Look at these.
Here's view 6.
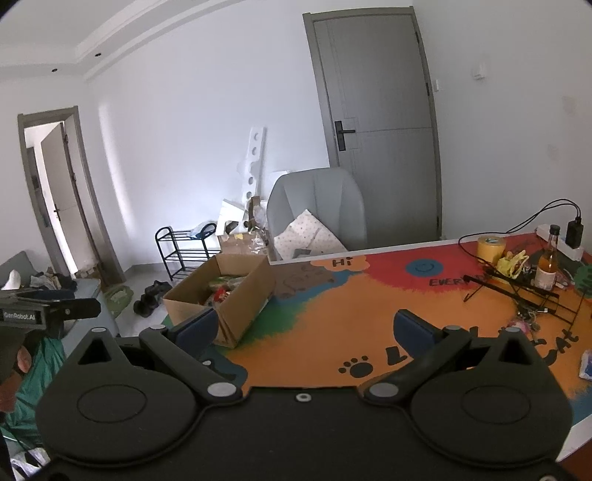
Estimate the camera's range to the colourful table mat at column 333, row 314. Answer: 0.54 meters
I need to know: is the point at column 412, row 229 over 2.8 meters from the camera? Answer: no
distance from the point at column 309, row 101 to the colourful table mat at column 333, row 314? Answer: 1.82 meters
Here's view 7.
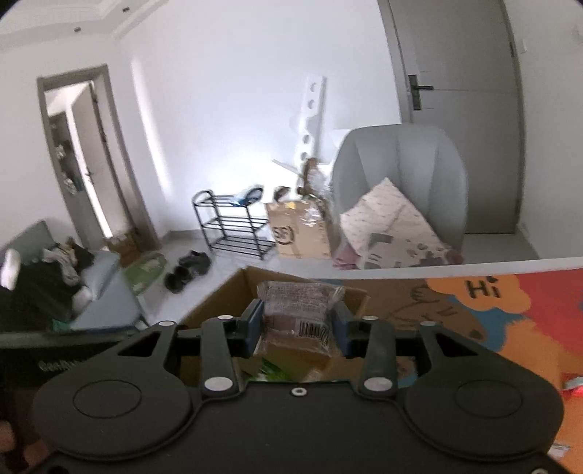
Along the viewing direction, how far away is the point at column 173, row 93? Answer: 1.89 meters
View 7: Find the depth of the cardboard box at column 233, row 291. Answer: 0.30 meters
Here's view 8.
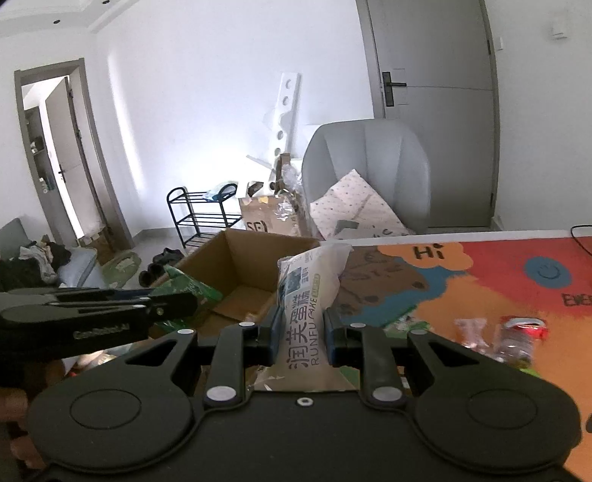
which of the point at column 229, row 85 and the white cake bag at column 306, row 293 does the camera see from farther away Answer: the point at column 229, row 85
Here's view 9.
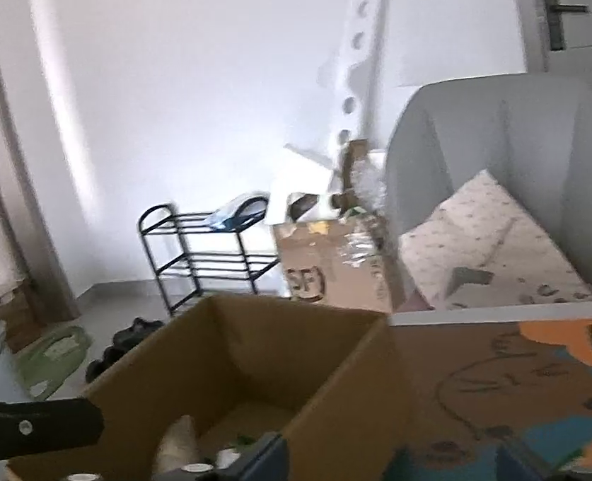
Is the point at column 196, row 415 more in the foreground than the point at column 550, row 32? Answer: yes
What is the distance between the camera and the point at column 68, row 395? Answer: 1.98 meters
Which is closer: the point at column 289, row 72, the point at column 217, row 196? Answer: the point at column 289, row 72
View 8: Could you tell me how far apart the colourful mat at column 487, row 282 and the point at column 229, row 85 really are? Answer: 1.98 meters
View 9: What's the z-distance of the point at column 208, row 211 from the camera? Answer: 2.34 meters
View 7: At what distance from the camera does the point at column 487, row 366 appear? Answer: 0.05 meters
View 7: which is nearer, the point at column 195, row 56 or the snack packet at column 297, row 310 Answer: the snack packet at column 297, row 310
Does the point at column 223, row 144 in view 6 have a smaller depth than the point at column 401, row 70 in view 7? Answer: no
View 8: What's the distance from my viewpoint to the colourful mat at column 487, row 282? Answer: 0.34 meters
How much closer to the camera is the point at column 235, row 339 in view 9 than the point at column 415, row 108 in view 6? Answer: 1.40 meters
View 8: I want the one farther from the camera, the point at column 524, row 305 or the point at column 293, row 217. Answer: the point at column 293, row 217
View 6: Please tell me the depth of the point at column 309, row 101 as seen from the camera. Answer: 1.89 meters
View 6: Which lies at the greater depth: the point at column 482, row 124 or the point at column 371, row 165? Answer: the point at column 371, row 165
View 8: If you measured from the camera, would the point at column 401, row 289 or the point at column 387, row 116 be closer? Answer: the point at column 401, row 289
